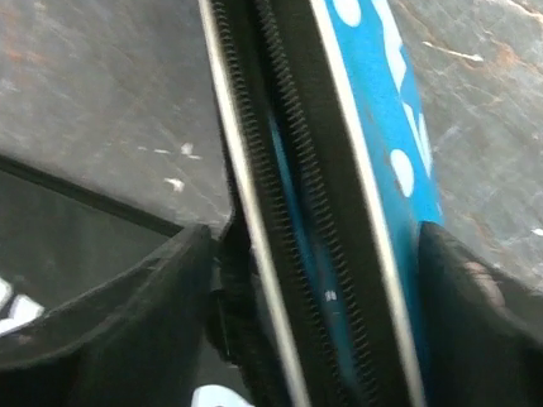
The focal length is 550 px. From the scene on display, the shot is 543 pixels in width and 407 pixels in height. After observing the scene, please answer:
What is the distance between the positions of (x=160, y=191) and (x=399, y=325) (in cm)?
26.9

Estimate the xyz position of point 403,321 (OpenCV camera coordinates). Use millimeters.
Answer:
(29, 26, 119)

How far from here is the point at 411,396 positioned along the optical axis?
0.12 meters

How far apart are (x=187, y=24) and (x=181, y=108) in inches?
2.01

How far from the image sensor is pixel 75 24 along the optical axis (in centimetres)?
34.4

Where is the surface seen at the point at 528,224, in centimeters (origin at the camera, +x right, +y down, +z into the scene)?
(15.3, 1.3, 31.4)

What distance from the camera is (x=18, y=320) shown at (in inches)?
14.49

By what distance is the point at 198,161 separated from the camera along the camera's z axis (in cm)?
35.3

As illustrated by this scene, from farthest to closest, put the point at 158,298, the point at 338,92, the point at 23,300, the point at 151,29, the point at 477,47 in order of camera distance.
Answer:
1. the point at 23,300
2. the point at 151,29
3. the point at 477,47
4. the point at 338,92
5. the point at 158,298

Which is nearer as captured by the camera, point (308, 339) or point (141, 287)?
point (141, 287)

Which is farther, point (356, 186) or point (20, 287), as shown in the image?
point (20, 287)

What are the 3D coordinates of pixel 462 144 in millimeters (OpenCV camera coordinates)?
(112, -34, 309)

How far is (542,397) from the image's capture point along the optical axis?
0.06 metres

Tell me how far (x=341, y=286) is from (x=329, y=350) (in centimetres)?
1.5

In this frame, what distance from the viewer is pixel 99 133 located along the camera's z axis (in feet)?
1.19

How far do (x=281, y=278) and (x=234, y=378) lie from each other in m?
0.26

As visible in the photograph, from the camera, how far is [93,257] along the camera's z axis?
364 mm

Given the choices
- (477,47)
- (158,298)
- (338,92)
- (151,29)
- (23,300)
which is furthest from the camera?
(23,300)

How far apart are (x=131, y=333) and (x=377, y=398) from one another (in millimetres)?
61

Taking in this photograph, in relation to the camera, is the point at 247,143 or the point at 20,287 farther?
the point at 20,287

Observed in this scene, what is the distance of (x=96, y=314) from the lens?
9.0 centimetres

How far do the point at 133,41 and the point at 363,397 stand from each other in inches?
11.03

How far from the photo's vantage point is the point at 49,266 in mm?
368
